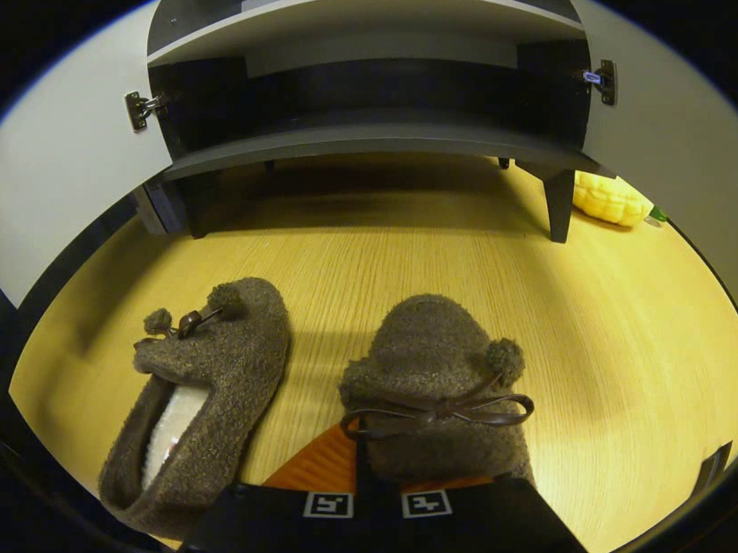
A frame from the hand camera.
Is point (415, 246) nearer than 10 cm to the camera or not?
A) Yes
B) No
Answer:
B
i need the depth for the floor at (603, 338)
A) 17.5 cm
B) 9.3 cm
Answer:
A
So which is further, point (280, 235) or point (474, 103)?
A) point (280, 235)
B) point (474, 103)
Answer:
B
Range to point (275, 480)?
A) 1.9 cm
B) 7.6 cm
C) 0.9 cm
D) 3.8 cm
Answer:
B
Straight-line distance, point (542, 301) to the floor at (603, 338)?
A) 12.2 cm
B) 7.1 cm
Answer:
B
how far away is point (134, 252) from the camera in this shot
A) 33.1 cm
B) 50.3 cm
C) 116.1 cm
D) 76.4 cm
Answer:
A
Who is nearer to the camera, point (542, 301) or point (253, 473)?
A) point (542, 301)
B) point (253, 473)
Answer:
B
